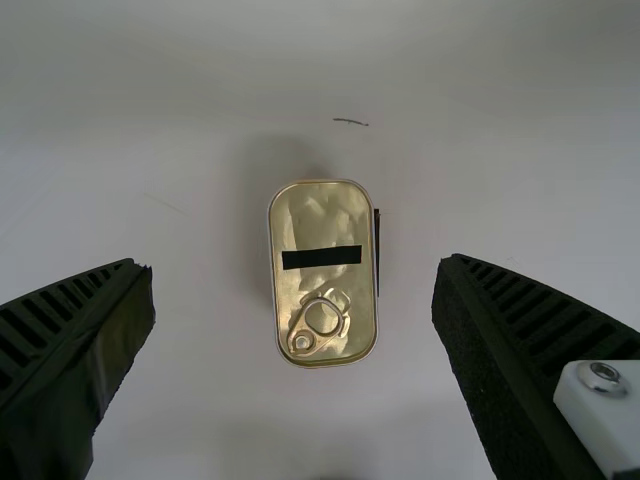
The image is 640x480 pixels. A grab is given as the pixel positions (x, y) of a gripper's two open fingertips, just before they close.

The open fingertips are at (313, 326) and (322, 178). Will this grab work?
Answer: No

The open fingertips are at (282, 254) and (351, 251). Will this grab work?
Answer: No

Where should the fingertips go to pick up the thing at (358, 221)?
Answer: [[251, 273], [382, 262]]

